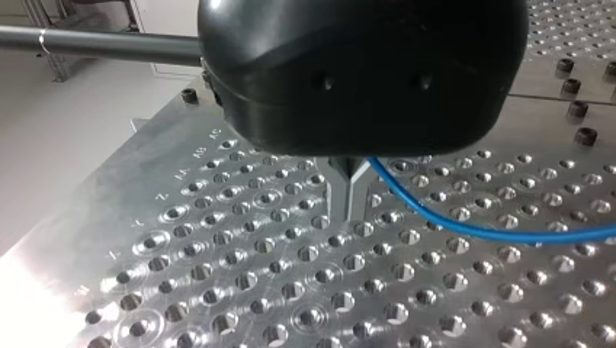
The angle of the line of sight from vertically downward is 52 deg.
